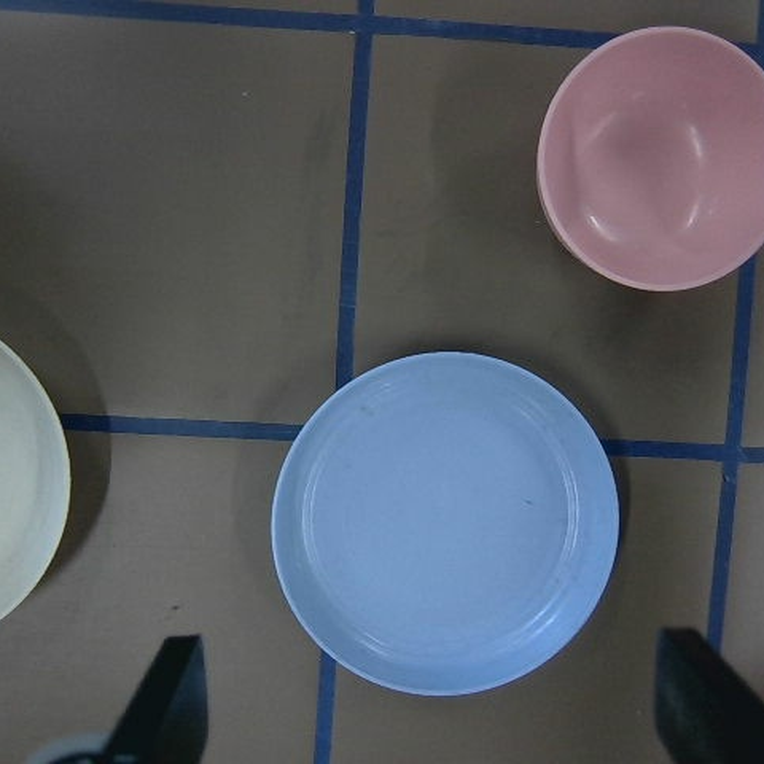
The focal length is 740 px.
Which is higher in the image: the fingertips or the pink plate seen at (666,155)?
the pink plate seen at (666,155)

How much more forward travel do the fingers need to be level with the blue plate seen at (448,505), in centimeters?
28.4

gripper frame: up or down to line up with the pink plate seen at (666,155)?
up

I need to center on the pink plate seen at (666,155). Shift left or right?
right

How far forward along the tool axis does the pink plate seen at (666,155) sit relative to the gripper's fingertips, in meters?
0.288

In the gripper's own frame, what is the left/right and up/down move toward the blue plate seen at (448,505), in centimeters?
3.4 to the right, 4.8 down

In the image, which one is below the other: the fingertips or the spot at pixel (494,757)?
the spot at pixel (494,757)

